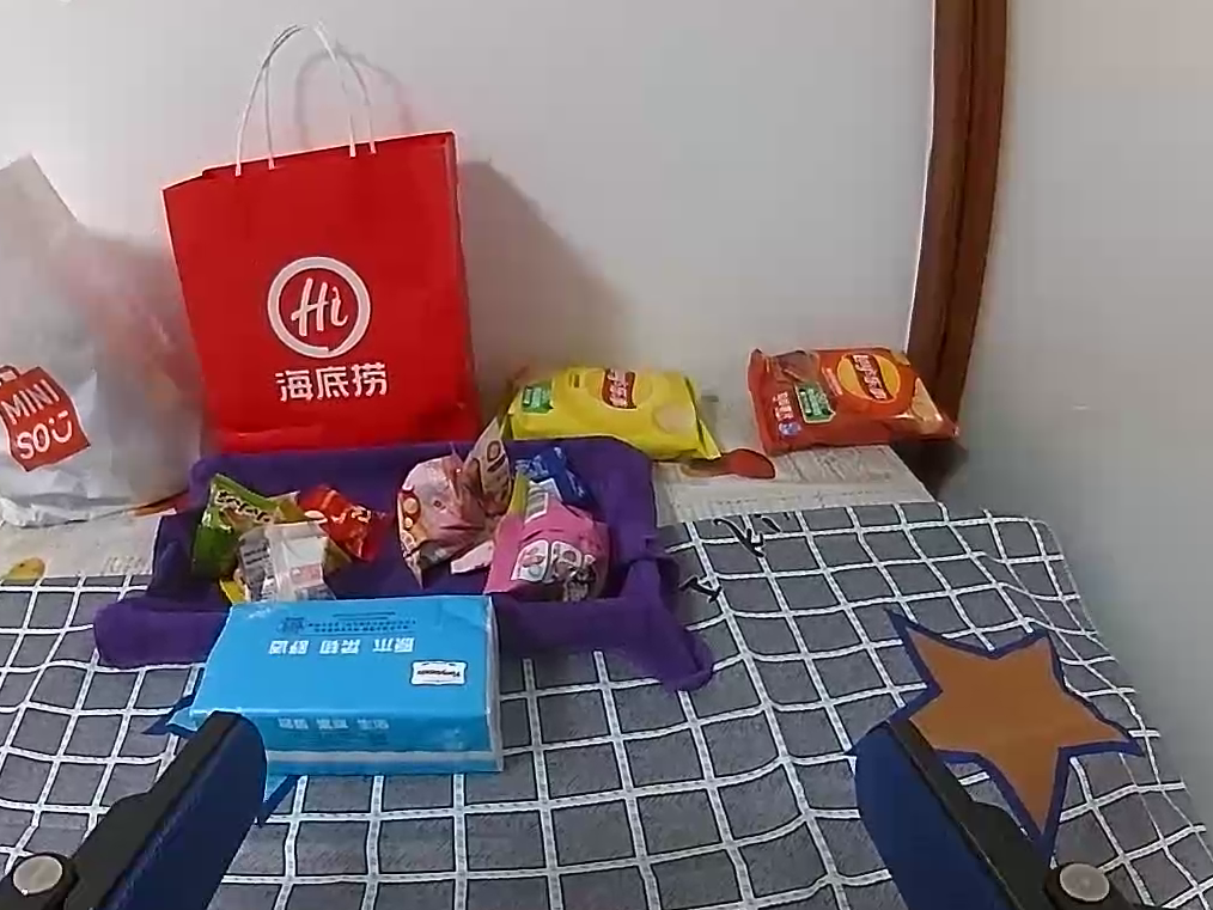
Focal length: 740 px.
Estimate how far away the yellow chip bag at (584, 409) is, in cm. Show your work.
True size ≈ 16.5 cm
Edges: (510, 405), (700, 417)
Apparent size = √((700 − 510)² + (417 − 405)²) = 190 px
Depth = focal length × true size ÷ apparent size = 740 × 16.5 ÷ 190 = 64.3 cm
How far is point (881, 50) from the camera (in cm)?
54.7
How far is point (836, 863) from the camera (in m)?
0.302
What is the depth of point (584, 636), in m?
0.430
